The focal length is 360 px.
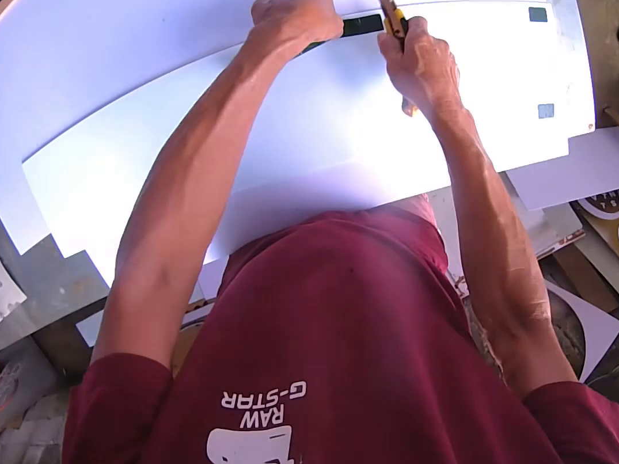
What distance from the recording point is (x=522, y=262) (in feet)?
0.962

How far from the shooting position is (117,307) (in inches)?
8.47

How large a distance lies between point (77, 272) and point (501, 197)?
2.309 feet

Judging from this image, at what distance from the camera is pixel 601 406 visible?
0.619 ft

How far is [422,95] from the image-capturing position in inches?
12.55

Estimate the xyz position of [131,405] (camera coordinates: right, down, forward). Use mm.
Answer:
(-110, 97, 172)

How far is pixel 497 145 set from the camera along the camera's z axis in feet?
1.503

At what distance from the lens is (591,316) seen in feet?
2.581

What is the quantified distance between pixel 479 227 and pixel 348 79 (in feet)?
0.854

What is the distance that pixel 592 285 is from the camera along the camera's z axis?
853mm

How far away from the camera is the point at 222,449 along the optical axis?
0.591ft

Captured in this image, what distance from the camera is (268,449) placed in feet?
0.574

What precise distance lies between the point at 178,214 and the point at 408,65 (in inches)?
10.19

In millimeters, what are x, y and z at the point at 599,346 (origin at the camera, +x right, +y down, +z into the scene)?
(815, 304, 710)

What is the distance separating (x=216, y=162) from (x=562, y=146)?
1.692ft

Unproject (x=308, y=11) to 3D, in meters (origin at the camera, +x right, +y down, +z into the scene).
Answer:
(-0.007, -0.201, 0.276)
